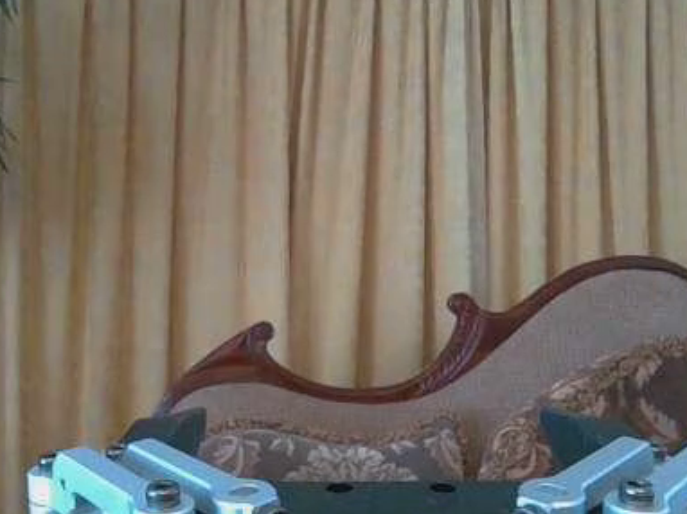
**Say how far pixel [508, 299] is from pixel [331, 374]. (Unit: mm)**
It comes to 690 millimetres.

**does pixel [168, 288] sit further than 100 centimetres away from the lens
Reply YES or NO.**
YES

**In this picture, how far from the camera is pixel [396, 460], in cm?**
Roughly 170.6 centimetres.

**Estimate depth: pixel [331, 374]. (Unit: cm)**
Close to 246.1 centimetres.

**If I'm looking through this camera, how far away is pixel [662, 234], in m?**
It's 2.639 metres away.

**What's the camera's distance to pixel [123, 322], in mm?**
Roughly 2408 millimetres.

